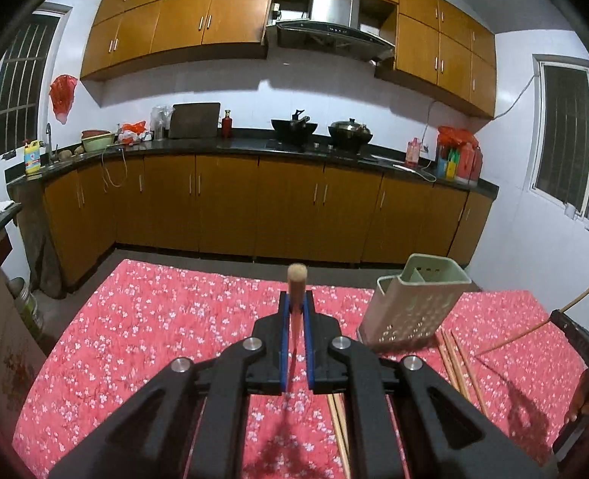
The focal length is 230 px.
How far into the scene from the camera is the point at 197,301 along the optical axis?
1.171 feet

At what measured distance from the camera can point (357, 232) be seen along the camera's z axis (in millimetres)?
1501

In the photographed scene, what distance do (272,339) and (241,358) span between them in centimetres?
1.6

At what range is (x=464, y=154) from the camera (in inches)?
57.79

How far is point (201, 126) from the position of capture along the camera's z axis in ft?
5.094

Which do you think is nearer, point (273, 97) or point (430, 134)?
point (273, 97)

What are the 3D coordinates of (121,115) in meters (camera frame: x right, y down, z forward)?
(-1.563, -1.124, 1.440)

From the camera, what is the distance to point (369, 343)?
29.9cm

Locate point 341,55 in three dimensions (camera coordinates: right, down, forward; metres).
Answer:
(0.368, -1.461, 1.394)

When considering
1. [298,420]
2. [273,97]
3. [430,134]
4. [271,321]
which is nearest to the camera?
[271,321]

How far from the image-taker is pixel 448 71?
112.7 cm

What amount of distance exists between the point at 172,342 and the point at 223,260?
1.311 m

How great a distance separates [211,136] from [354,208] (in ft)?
3.938

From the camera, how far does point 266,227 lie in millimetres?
1448

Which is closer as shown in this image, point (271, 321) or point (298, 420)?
point (271, 321)

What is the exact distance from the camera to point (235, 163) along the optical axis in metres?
1.241

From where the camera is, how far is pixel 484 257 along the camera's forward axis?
1530 mm

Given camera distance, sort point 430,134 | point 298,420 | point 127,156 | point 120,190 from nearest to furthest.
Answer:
point 298,420, point 127,156, point 120,190, point 430,134

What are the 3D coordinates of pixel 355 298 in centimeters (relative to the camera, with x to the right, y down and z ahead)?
(11.4, 11.1, 41.6)

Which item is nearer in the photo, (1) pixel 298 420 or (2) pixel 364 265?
(1) pixel 298 420

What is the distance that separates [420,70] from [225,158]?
150.3cm

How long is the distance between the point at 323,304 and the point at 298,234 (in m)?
1.098

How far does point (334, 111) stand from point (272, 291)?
1.682 metres
